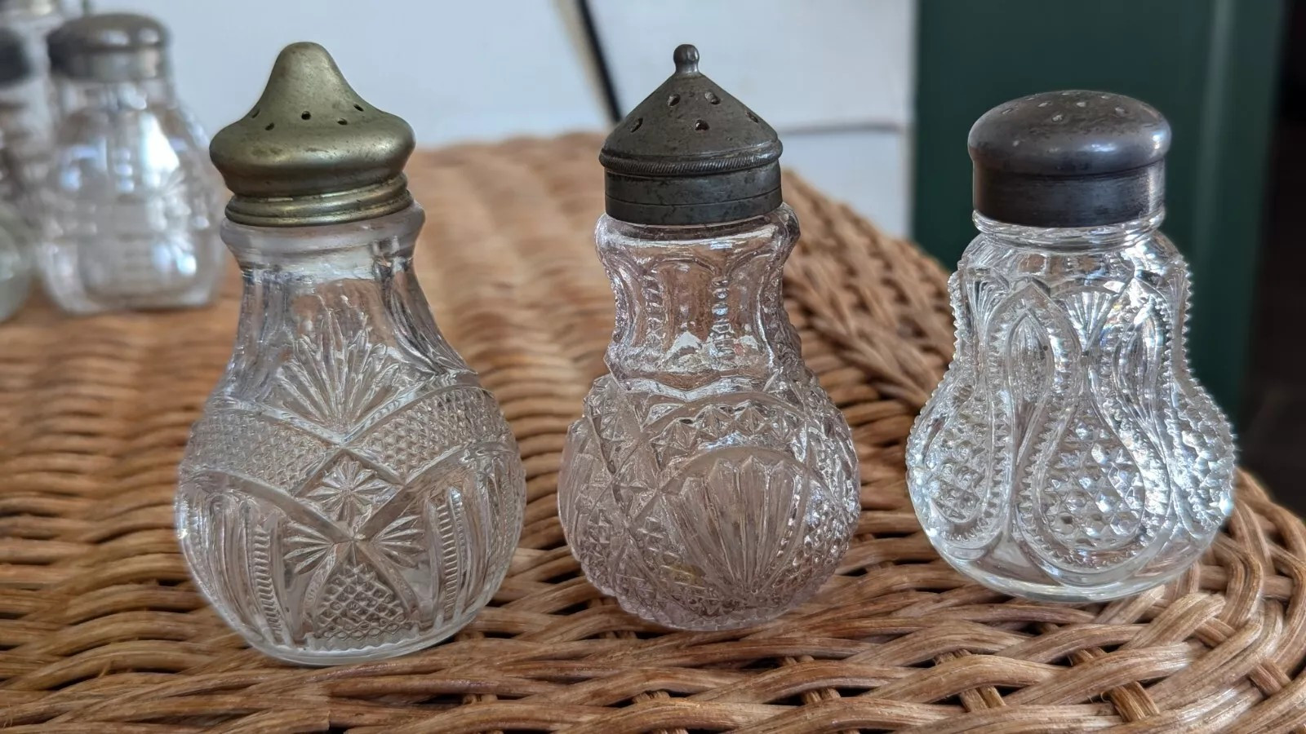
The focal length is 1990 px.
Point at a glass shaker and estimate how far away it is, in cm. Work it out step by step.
Location: (339, 399)
Endpoints: (302, 43), (365, 660)
Apparent size = sqrt((365 - 302)^2 + (660 - 43)^2) = 620 px
True size: about 9.3 cm
Depth = focal length * true size / apparent size = 1990 * 9.3 / 620 = 29.9 cm
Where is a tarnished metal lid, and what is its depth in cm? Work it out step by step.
Location: (1070, 161)
Endpoints: (976, 163), (1164, 156)
Apparent size = sqrt((1164 - 976)^2 + (163 - 156)^2) = 188 px
True size: about 2.7 cm
Depth = focal length * true size / apparent size = 1990 * 2.7 / 188 = 28.6 cm
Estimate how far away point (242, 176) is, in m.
0.280
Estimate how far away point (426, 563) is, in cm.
30.0
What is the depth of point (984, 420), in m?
0.310
